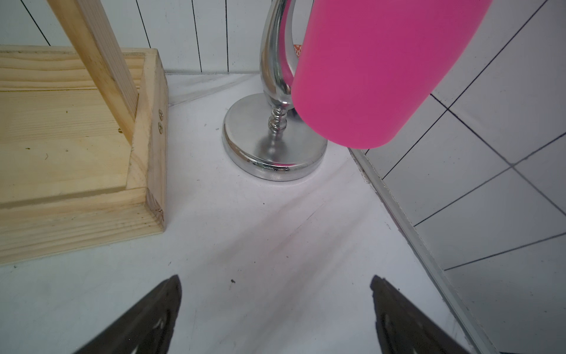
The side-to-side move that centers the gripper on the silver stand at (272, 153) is 5 mm left.
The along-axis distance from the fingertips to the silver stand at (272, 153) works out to 169 mm.
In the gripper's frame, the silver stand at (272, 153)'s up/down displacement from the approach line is 3 mm up.
